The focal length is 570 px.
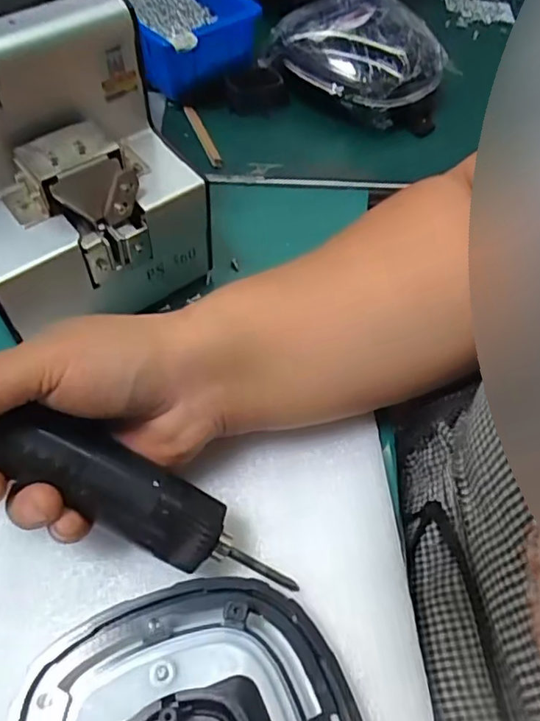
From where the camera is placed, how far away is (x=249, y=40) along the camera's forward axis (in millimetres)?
459

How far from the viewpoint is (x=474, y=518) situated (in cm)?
25.8

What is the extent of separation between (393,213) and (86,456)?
0.717 ft

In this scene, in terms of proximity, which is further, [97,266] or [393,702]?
[97,266]

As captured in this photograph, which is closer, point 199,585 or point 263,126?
point 199,585

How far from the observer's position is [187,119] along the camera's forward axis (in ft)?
1.50

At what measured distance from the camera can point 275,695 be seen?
0.716 ft

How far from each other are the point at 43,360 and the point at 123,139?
15.3cm

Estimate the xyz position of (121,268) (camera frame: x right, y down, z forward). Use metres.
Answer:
(-0.080, -0.049, 0.304)

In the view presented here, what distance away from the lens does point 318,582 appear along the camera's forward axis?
10.48 inches

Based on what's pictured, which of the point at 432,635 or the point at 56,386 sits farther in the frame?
the point at 432,635

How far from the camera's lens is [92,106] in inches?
11.42

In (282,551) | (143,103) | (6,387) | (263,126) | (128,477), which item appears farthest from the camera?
(263,126)

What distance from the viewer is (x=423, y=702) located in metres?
0.24

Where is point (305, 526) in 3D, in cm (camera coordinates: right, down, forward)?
(1.8, 8.2, 28.2)

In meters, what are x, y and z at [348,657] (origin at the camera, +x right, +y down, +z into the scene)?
(0.035, 0.132, 0.253)

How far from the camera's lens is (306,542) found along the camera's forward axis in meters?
0.28

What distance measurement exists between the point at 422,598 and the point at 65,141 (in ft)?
0.97

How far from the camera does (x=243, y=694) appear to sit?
21.5 centimetres

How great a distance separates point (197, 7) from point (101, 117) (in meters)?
0.25

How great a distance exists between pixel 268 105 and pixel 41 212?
0.24 metres

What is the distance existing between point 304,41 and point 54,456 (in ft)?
1.28

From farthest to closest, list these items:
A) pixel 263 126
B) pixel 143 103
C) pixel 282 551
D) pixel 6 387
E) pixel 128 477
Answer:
pixel 263 126, pixel 143 103, pixel 282 551, pixel 128 477, pixel 6 387
